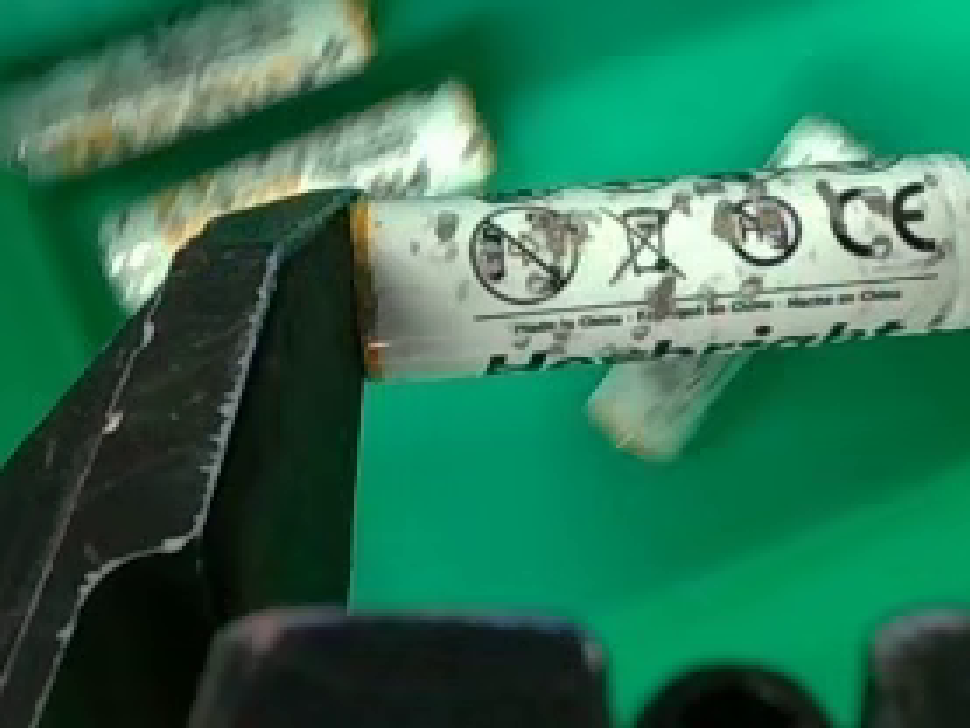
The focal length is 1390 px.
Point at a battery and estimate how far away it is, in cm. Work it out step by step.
Location: (681, 278)
Endpoints: (671, 184), (684, 355)
Apparent size = sqrt((684 - 671)^2 + (355 - 184)^2) = 171 px
Physical size ≈ 1.3 cm
Distance from the camera = focal length * physical size / apparent size = 1390 * 1.3 / 171 = 10.6 cm
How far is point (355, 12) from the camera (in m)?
0.148
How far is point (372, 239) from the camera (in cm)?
10.8
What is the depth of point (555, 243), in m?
0.106
